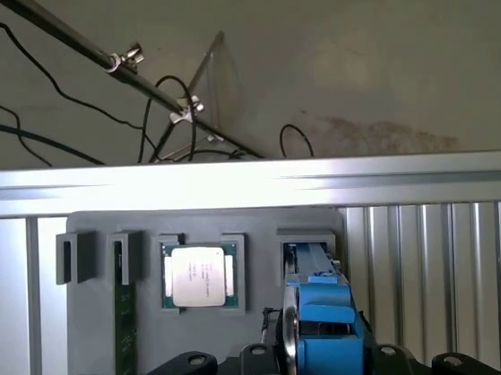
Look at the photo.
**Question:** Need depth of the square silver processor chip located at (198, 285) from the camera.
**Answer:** 24.8 cm

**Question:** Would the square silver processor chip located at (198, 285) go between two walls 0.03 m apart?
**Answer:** no

